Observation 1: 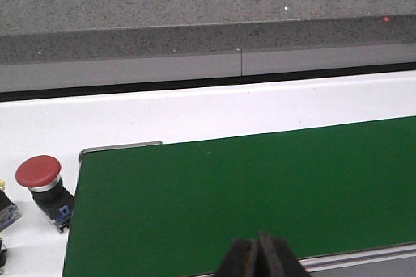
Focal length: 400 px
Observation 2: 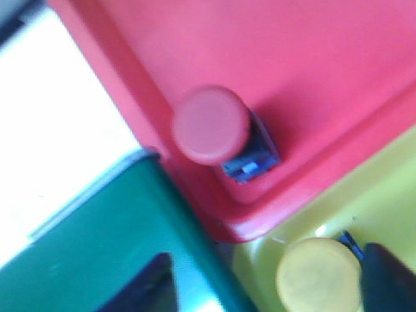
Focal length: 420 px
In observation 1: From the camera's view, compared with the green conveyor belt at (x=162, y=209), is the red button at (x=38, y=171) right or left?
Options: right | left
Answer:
left
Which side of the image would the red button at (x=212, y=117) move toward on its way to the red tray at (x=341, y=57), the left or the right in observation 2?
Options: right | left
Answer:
right
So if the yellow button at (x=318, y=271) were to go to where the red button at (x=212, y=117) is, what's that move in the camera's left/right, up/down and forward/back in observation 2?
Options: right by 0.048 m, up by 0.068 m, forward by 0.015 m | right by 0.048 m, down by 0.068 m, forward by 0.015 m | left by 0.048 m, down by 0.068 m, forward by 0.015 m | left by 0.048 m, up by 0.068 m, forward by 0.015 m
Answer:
left by 0.048 m, up by 0.068 m, forward by 0.015 m
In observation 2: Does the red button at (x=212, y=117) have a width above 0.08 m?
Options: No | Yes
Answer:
No
